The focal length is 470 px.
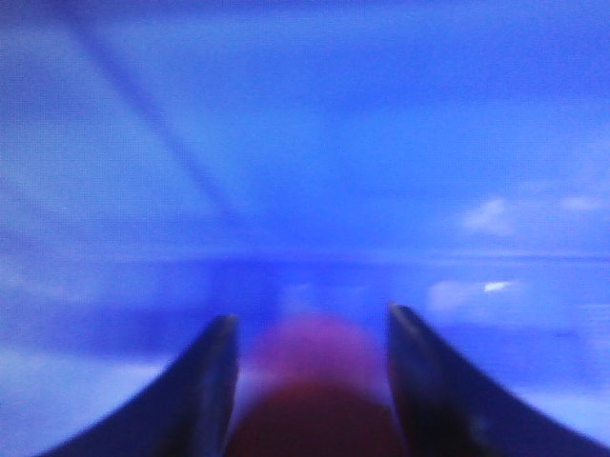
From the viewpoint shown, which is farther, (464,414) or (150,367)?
(150,367)

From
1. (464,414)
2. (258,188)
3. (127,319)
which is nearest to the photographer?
(464,414)

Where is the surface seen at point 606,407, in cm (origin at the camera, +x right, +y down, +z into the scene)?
(9.7, 6.1, 15.0)

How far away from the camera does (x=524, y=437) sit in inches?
2.50

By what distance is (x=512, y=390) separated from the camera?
0.157m

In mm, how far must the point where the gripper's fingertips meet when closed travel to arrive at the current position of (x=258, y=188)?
48

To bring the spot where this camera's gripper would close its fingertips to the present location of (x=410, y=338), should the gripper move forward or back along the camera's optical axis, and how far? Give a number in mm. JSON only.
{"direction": "back", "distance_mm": 21}

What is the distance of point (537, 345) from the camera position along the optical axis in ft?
0.530

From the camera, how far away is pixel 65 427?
175 millimetres

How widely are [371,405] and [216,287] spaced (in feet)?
0.301

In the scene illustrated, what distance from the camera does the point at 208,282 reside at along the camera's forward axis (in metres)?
0.190

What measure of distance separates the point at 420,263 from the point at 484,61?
0.103 m

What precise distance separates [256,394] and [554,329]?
10.5 centimetres

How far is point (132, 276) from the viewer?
0.196 m

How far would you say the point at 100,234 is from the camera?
0.183 metres

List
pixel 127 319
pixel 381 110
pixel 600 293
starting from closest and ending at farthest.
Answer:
1. pixel 381 110
2. pixel 600 293
3. pixel 127 319

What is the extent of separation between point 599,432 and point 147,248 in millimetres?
172

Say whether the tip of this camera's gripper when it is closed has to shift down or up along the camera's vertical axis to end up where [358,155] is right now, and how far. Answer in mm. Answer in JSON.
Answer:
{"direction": "up", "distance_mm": 48}

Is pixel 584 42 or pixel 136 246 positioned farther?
pixel 136 246

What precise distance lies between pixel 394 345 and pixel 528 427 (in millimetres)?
39

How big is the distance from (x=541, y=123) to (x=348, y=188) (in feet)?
0.168

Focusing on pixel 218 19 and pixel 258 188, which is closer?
pixel 218 19

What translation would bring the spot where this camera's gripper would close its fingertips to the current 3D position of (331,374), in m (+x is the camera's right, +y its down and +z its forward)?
(0.006, 0.015, 0.023)

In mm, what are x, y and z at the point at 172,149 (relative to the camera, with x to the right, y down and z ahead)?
(-33, -18, 121)

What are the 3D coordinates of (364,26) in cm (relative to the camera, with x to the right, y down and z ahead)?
(1.1, -3.3, 8.1)

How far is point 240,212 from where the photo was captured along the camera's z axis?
0.506 ft

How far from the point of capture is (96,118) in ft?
0.368
